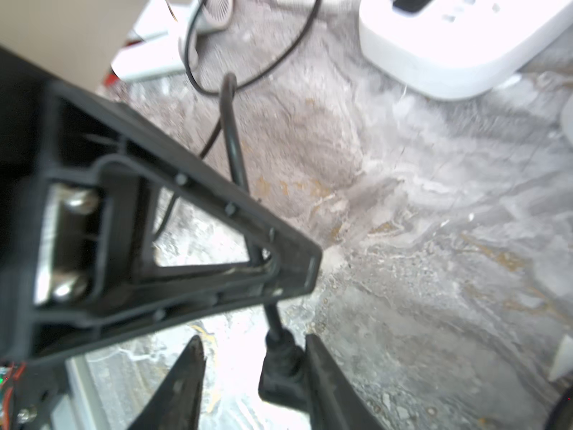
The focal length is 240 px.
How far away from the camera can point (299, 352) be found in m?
0.097

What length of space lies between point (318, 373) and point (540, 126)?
16.3 cm

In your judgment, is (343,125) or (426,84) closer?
(426,84)

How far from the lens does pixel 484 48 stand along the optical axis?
0.443ft

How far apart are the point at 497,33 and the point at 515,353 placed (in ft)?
0.464

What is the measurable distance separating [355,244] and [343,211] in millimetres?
21

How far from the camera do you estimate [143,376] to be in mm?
172

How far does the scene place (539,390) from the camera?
0.115 metres

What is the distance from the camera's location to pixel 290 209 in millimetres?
174

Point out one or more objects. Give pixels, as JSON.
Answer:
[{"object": "cord", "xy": [232, 142]}]

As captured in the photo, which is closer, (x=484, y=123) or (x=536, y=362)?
(x=536, y=362)

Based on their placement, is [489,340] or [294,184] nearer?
[489,340]

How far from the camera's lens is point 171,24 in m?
0.243

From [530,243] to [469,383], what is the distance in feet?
0.220

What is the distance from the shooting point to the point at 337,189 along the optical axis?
0.167 meters

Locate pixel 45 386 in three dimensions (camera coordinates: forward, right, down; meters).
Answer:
(0.187, -0.213, 0.142)

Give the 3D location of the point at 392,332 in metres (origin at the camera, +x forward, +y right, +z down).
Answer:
(0.134, 0.054, 0.057)

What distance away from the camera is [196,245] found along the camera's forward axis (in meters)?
0.191
